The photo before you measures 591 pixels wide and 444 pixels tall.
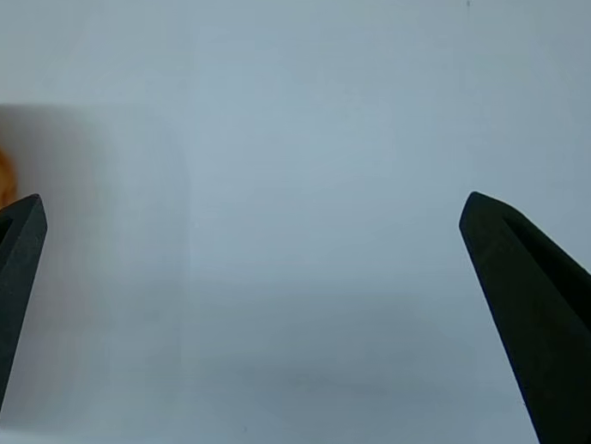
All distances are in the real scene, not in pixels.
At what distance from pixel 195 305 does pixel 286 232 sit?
0.066m

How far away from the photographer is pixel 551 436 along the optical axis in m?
0.099

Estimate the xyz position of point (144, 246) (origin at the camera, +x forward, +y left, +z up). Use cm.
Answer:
(31.6, 8.9, -1.5)

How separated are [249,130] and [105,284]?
0.407 ft

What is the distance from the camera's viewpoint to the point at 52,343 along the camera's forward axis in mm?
315

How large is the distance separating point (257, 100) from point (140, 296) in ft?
0.433

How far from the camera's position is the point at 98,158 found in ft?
1.047

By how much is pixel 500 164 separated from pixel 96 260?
22.9 centimetres

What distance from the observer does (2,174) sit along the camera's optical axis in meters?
0.285

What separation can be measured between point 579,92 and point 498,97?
3.8cm

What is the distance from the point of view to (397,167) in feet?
1.024

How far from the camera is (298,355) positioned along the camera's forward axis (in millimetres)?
310

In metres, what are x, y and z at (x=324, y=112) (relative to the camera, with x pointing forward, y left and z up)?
(0.315, -0.014, 0.060)

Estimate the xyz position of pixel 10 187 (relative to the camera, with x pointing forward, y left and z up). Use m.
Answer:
(0.305, 0.168, 0.021)

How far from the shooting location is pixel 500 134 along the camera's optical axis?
0.311m

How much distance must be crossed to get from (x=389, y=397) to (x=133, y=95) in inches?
8.80

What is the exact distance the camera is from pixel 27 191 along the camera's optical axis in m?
0.319

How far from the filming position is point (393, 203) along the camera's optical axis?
0.311m
